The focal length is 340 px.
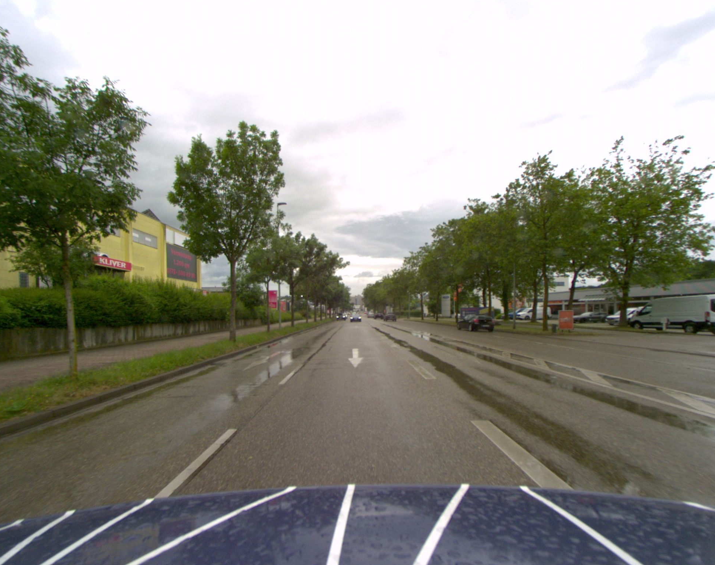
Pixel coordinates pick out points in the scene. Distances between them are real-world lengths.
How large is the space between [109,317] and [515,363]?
16.7 m

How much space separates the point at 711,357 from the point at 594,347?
3839mm

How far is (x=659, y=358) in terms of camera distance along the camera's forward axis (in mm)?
11218

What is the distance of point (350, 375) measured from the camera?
8.67 meters

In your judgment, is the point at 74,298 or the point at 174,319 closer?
the point at 74,298

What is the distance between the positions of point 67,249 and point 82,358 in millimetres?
7330

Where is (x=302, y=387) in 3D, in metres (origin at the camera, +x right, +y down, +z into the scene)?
(-1.30, 2.44, 7.58)

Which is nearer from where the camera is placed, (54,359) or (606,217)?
(54,359)

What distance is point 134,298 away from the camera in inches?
648

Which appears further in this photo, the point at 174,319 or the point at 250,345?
the point at 174,319

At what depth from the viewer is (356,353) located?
13.5 meters

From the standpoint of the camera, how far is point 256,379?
8.64 metres

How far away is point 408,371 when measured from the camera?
9100 mm

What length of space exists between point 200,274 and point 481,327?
38.0 m

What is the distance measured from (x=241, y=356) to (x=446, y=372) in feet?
29.6

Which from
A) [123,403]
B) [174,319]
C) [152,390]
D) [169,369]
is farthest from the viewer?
[174,319]

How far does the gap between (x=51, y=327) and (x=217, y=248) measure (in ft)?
22.2

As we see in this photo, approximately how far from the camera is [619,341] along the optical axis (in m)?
17.0

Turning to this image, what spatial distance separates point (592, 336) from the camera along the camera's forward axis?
20138 millimetres

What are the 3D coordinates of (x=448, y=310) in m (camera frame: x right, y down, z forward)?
(17.83, 5.67, 66.47)

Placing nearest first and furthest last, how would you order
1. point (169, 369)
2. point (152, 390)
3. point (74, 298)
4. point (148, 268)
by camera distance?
point (152, 390)
point (169, 369)
point (74, 298)
point (148, 268)

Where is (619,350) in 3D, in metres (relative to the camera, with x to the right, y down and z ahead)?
(10.76, 2.84, 13.82)

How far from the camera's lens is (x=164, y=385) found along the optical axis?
8.13 meters
